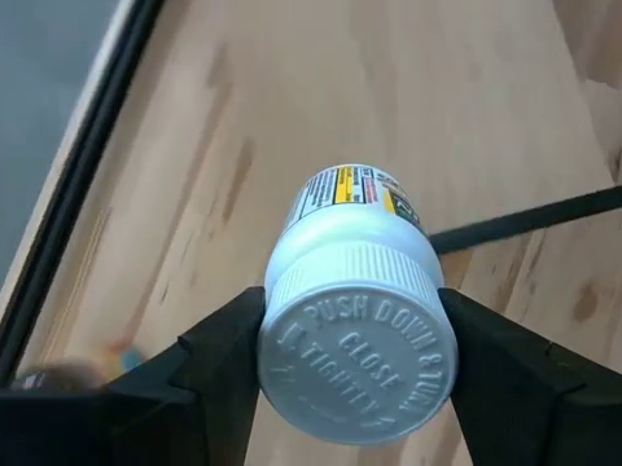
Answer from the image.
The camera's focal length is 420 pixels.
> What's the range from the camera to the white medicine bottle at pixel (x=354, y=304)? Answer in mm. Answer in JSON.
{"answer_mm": 81}
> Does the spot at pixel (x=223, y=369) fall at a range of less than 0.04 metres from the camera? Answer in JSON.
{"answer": false}
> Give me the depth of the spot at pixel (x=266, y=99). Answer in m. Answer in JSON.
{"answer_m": 0.399}
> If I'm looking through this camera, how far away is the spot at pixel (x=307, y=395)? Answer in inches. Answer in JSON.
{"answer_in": 3.5}
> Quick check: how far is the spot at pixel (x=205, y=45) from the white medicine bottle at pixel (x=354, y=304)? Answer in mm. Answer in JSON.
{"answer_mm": 396}
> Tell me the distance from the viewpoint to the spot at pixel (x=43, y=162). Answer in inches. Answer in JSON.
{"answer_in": 51.0}
